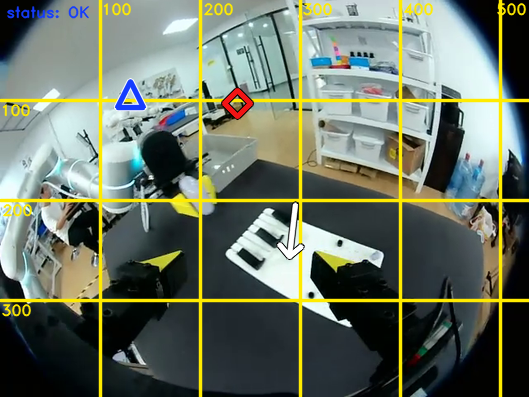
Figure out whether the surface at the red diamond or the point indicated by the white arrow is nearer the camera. The point indicated by the white arrow
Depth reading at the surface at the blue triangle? Roughly 2855mm
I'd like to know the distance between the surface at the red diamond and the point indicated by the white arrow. Roughly 4374mm
